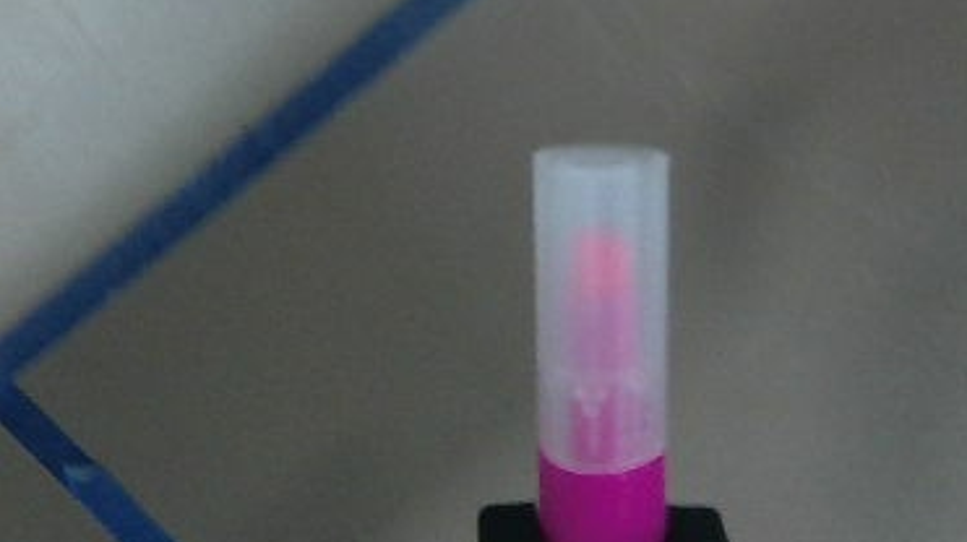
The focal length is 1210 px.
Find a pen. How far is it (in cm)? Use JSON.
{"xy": [598, 196], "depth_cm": 14.0}
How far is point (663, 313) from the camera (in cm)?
14.8
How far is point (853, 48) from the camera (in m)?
0.252
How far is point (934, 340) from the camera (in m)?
0.265
